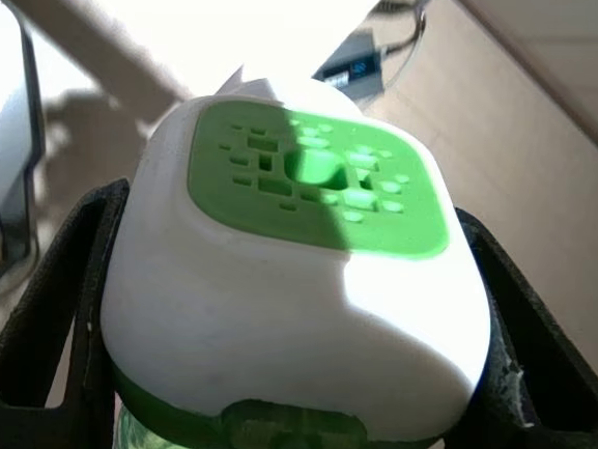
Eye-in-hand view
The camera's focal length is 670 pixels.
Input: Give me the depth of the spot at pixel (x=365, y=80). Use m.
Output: 1.037 m
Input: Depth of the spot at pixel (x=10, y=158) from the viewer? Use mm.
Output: 778 mm
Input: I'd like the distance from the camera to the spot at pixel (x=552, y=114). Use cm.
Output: 119.0 cm
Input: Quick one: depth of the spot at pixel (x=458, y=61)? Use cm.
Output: 113.2 cm
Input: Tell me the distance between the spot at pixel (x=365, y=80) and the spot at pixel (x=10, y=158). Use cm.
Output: 53.5 cm
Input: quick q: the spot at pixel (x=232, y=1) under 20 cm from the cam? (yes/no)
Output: no
